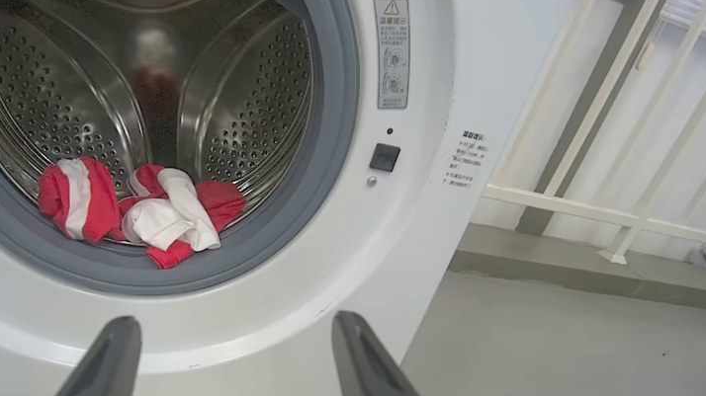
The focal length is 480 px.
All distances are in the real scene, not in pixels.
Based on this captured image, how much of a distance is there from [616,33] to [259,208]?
4.317ft

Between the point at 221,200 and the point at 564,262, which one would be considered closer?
the point at 221,200

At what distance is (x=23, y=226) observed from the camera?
34.2 centimetres

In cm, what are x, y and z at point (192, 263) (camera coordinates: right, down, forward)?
(-14.0, 5.6, 40.8)

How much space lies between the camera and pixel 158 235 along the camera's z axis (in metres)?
0.401

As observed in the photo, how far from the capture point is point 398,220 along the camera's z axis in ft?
1.398

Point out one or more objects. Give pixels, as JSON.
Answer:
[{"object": "steel drum", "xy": [93, 48]}]

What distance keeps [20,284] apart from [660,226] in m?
1.749

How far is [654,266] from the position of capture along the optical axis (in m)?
1.675

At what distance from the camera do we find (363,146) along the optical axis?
403 mm

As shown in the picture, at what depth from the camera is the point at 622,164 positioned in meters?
1.562

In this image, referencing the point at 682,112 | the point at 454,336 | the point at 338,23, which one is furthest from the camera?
the point at 682,112

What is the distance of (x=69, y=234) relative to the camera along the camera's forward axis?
14.52 inches

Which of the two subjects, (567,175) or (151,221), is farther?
(567,175)

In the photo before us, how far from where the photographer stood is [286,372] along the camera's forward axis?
0.445 meters

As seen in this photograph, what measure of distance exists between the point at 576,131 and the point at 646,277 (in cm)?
49.5

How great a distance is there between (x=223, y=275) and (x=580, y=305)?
1.338 meters

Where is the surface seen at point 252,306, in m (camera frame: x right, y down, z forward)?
(-0.090, 0.099, 0.427)
